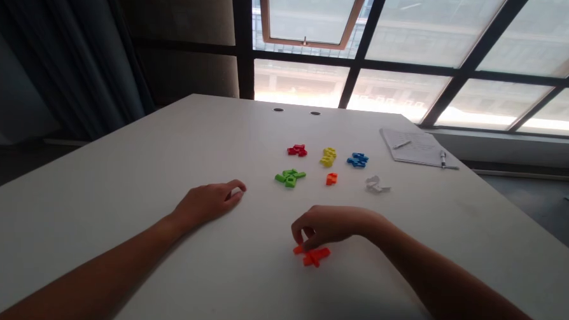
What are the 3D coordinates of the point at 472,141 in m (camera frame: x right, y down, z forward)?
(1.482, -0.200, 1.481)

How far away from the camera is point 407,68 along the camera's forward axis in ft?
4.59

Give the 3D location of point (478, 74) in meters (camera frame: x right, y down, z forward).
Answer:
(1.441, -0.851, 1.331)

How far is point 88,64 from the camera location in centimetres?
126.0

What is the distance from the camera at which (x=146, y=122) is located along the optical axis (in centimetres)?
70.6

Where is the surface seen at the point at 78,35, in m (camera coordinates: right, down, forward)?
(-1.184, -0.953, 1.109)

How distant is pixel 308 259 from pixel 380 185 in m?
0.31

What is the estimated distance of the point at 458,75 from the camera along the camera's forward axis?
1419 millimetres

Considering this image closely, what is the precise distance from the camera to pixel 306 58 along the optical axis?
1.41 m

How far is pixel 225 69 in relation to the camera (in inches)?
57.99

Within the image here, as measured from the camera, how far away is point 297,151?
0.66 metres

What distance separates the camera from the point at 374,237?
0.945 ft

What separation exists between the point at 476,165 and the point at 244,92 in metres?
2.22

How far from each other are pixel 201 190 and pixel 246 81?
1427 mm

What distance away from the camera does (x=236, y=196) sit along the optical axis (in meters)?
0.46

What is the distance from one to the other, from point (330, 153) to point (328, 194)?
0.694ft

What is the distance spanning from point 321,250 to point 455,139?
1.74 metres
